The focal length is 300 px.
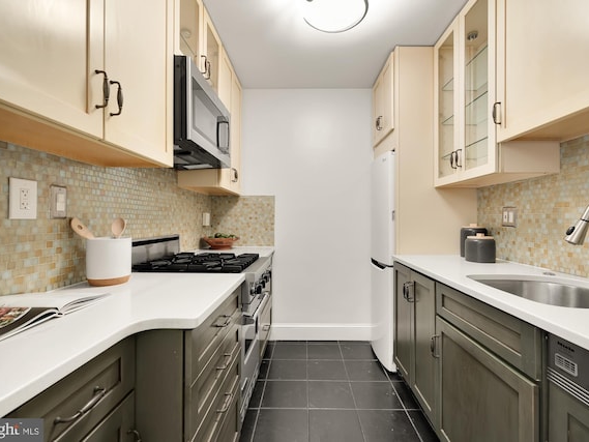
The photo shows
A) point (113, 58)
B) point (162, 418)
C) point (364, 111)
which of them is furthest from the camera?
point (364, 111)

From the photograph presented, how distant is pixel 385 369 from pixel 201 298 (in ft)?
5.93

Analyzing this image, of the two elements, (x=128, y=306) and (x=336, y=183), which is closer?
(x=128, y=306)

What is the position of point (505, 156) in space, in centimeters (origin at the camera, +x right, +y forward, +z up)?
(105, 145, 32)

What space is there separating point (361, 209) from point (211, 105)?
5.54 feet

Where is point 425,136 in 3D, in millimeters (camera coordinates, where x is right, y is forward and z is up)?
(990, 2212, 637)

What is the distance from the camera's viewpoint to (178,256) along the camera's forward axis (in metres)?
1.92

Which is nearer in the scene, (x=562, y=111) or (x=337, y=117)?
(x=562, y=111)

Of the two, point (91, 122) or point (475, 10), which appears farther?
point (475, 10)

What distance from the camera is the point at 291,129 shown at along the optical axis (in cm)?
288

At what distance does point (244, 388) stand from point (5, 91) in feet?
5.10

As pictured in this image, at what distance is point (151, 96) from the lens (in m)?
1.20

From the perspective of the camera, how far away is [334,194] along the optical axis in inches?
112

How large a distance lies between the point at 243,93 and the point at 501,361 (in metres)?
2.82

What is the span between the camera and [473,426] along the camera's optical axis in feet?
3.70

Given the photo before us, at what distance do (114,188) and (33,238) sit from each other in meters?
0.49

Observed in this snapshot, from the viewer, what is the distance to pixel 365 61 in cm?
238

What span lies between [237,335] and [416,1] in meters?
2.09

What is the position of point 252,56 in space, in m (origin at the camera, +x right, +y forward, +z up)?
(-0.33, 2.34, 1.28)

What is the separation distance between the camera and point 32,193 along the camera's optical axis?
103 centimetres

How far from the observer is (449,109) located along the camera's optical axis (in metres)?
2.02

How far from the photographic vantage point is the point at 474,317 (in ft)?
3.77

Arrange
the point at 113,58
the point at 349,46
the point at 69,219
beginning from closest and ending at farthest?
the point at 113,58, the point at 69,219, the point at 349,46
